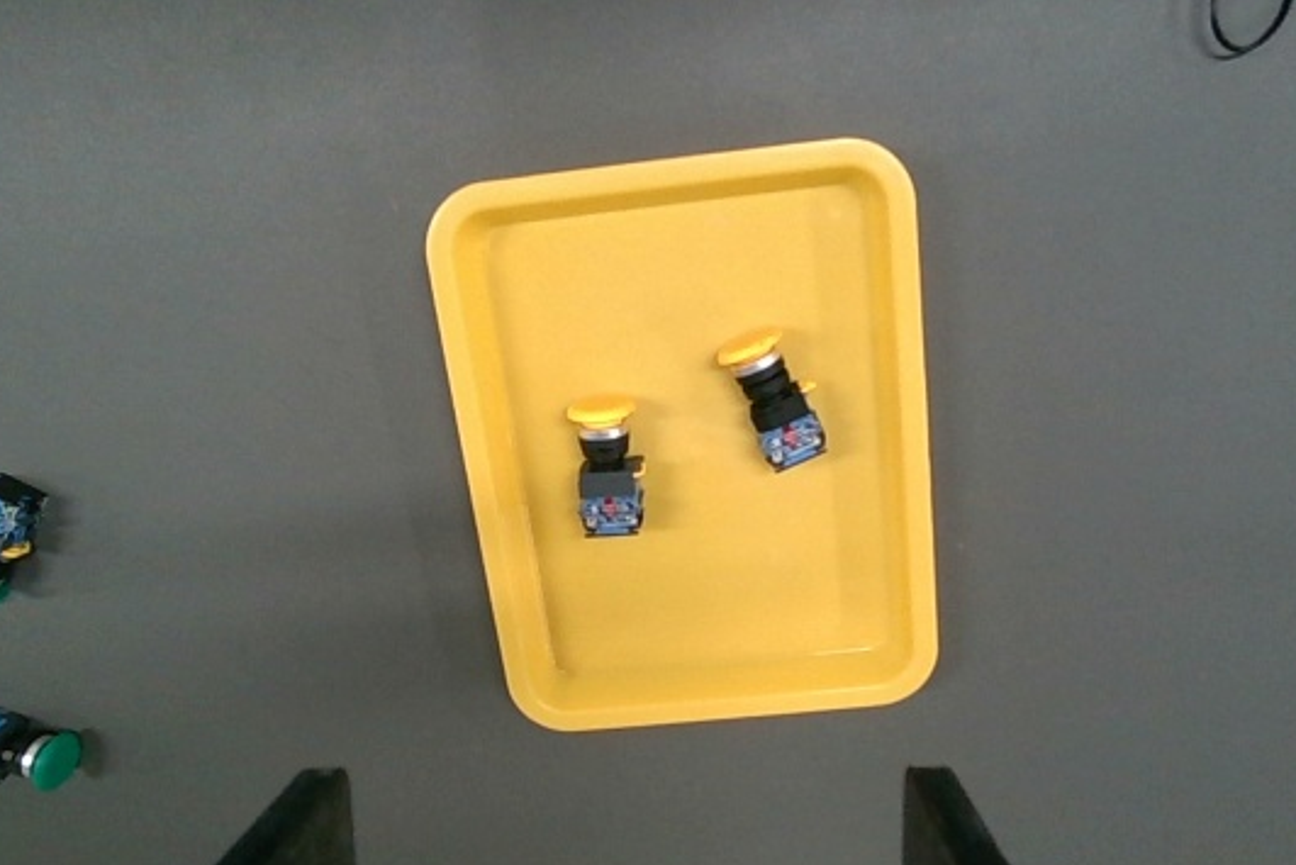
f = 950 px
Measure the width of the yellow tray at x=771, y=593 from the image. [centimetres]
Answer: 26 centimetres
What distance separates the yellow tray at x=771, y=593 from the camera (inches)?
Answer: 23 inches
